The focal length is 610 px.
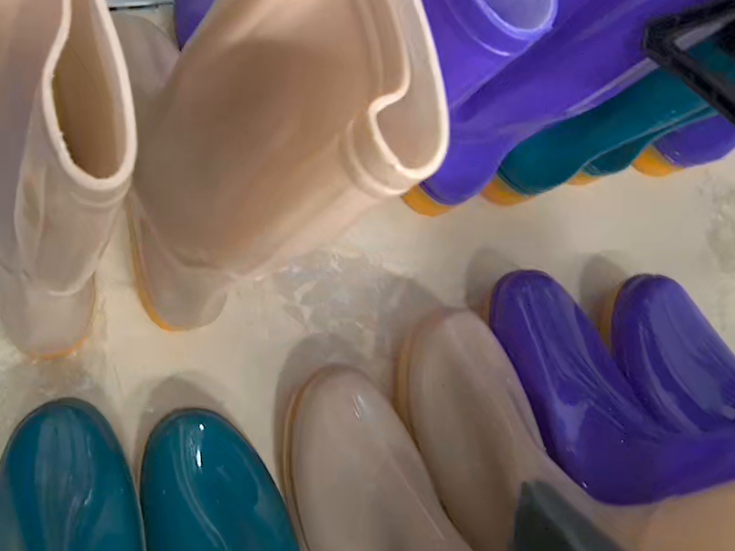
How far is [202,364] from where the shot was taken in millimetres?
422

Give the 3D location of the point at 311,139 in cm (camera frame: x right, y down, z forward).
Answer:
(-2.3, -5.1, 24.2)

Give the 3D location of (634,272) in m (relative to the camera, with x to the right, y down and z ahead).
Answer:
(0.213, -0.009, 0.595)

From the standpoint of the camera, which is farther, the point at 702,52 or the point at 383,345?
the point at 383,345

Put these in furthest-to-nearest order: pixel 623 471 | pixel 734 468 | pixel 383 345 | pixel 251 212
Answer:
pixel 383 345
pixel 623 471
pixel 734 468
pixel 251 212

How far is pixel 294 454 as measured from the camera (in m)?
0.41

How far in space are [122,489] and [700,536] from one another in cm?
26.4

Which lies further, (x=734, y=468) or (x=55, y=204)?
(x=734, y=468)

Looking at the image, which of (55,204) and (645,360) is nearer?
(55,204)

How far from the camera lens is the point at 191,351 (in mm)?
422

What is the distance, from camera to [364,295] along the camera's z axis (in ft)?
1.60

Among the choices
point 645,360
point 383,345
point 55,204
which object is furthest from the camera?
point 645,360

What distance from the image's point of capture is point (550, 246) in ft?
1.87

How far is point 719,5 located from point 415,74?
167 millimetres

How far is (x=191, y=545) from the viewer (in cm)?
34.7

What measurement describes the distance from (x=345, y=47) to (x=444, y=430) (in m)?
0.27

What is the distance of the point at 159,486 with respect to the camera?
0.36 m

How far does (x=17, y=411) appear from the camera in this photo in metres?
0.37

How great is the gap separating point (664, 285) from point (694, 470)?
18.0 centimetres

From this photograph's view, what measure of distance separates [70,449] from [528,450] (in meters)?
0.27

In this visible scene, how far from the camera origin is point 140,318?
41.4 cm

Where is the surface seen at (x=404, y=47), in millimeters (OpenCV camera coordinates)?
(12, -78, 223)

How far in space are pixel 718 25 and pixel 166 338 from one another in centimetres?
34.7
